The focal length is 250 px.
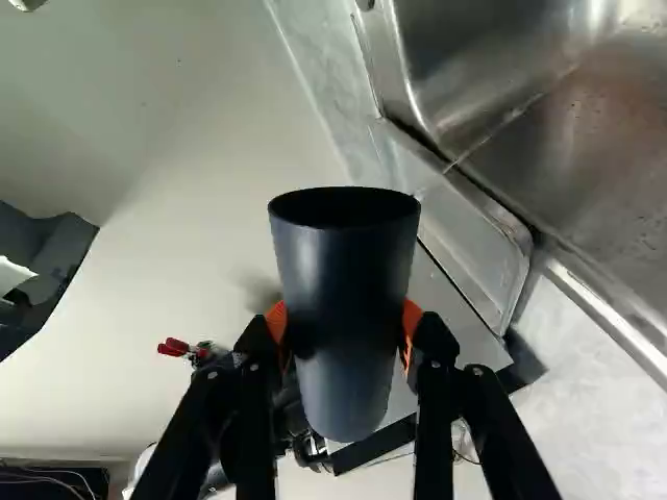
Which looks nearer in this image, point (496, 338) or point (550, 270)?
point (550, 270)

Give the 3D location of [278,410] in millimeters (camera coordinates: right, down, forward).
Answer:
(-153, 363, 597)

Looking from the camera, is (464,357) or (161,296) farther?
(161,296)

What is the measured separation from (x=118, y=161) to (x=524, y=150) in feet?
1.786

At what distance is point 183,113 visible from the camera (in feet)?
1.194

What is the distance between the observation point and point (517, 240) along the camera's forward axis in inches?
7.69

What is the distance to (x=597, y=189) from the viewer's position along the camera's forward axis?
196 millimetres

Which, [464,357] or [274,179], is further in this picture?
[274,179]

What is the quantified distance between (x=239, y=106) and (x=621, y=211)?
46.2 centimetres

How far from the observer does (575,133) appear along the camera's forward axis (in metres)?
0.224

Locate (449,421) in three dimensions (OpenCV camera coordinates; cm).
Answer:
(4.3, 6.4, 9.9)

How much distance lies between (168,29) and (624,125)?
496mm

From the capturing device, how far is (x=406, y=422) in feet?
1.140

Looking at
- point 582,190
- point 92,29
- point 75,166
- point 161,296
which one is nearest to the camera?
point 582,190

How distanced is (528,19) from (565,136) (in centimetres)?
14.2

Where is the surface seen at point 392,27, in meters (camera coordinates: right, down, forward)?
(0.050, -0.235, 0.248)

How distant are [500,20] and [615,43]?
0.369ft

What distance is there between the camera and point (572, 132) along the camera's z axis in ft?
0.742

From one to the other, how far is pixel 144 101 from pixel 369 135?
0.339 metres

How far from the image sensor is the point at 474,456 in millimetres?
758

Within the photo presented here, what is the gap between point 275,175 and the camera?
0.473 metres

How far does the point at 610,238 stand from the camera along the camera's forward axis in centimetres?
17.6

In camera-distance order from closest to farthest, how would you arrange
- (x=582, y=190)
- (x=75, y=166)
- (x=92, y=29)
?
(x=582, y=190) < (x=92, y=29) < (x=75, y=166)
